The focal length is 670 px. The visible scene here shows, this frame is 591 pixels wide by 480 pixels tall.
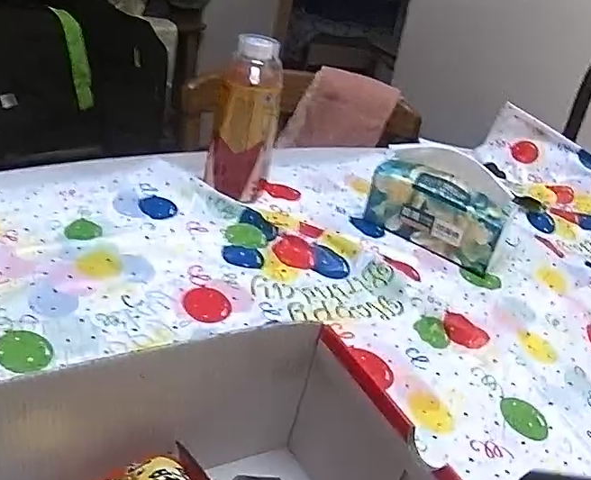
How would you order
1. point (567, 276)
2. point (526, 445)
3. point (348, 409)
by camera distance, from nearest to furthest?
point (348, 409) < point (526, 445) < point (567, 276)

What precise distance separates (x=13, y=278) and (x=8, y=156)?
5.414 feet

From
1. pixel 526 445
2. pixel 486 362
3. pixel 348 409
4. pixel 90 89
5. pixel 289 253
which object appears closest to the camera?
pixel 348 409

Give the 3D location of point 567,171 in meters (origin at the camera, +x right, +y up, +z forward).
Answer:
(0.424, 0.122, 0.988)

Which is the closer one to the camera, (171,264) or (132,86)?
(171,264)

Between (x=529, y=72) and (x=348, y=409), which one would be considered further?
(x=529, y=72)

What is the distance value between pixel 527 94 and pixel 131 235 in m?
0.939

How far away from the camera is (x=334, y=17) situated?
3887mm

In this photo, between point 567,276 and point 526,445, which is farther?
point 567,276

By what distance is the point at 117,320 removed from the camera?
0.536 meters

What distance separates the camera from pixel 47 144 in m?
2.068

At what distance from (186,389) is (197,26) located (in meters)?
2.100

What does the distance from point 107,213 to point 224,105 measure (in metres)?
0.172

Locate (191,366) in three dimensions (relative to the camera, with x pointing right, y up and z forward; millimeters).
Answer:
(-58, -71, 368)

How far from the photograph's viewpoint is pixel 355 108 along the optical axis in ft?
3.965

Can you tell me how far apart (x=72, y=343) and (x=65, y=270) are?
104mm

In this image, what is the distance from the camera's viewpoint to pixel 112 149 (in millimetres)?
2205

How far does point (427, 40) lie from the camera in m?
1.486

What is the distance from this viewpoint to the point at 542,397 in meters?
0.570

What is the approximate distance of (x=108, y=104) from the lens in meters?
2.106

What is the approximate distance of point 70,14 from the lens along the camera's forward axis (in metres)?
1.981

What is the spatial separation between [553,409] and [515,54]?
924 millimetres

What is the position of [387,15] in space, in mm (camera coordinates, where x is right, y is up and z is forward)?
(611, 1404, 4012)
